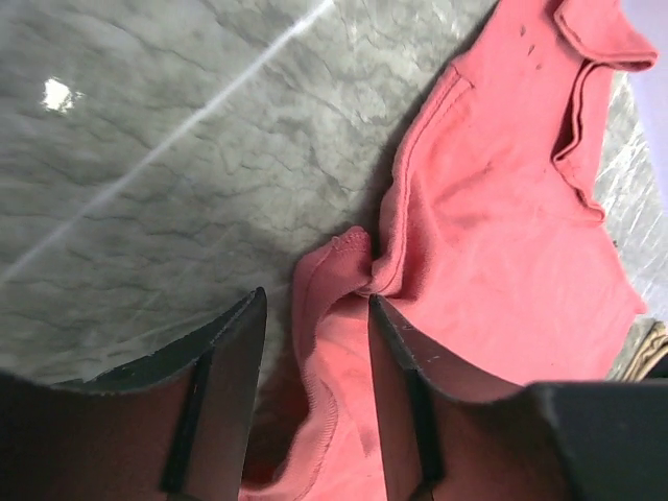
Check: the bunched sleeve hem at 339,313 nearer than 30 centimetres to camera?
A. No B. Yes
B.
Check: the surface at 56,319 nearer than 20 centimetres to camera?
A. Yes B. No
A.
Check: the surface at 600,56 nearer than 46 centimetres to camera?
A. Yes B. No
A.
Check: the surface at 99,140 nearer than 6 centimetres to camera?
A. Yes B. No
B.
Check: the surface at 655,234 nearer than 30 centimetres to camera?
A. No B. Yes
A.
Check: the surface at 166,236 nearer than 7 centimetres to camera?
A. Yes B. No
B.
